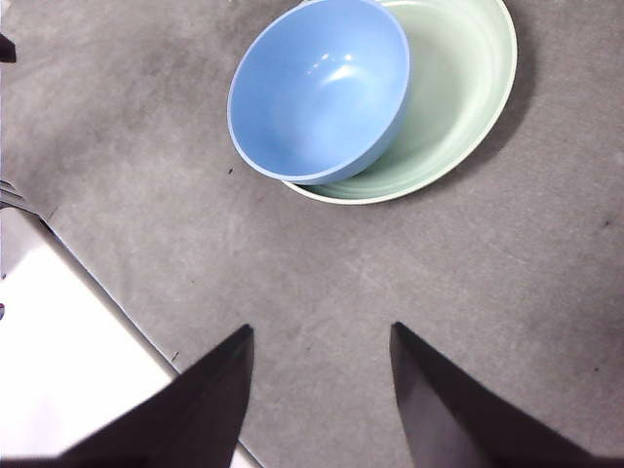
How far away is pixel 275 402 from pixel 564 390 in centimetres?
18.1

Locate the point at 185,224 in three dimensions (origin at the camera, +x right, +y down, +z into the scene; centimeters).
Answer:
(-11.7, -0.7, 38.3)

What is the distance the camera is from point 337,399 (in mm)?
293

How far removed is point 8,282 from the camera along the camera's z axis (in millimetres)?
446

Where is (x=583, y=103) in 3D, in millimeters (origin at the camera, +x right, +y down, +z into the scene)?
(169, -83, 282)

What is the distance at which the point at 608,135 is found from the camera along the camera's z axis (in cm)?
27.1

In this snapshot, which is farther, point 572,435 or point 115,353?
point 115,353

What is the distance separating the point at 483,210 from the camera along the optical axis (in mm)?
288

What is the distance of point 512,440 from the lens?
0.227 ft

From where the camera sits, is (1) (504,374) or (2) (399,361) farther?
(1) (504,374)

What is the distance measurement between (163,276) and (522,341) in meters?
0.280

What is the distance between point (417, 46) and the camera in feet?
1.133

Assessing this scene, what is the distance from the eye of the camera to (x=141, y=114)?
442mm

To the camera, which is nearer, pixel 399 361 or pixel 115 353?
pixel 399 361

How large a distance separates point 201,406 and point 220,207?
30.3 cm

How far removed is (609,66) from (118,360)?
422 mm

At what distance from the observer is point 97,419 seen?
359mm
